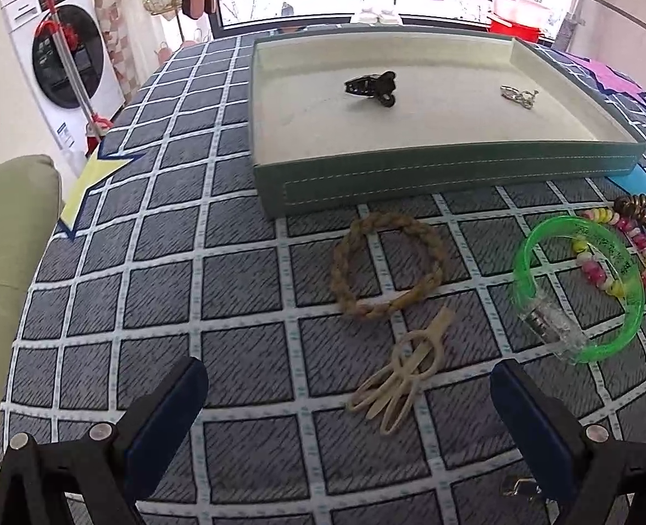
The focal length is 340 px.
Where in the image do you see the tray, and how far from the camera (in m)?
[267,195], 0.157 m

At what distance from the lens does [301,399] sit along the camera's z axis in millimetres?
120

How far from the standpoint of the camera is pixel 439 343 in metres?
0.12

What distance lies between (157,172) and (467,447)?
23.3 centimetres

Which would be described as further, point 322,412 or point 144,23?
point 144,23

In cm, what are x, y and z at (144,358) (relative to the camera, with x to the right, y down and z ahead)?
(-8.0, 4.2, 13.2)

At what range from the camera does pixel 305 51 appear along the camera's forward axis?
0.894ft

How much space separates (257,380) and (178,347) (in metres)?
0.04

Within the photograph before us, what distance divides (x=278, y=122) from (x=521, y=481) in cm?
24.6

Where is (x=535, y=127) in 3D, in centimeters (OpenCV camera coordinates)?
(16.7, -10.9, 21.5)

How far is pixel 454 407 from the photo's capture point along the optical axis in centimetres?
11.3

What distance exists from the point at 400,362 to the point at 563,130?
24.5cm

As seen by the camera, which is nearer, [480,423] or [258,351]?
[480,423]

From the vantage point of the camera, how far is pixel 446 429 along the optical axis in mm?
108

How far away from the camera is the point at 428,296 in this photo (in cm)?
14.2

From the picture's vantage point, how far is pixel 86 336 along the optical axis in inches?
5.49

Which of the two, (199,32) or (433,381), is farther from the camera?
(199,32)

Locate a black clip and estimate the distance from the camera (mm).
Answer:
(372,86), 220 mm

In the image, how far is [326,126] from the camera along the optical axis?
0.707 feet
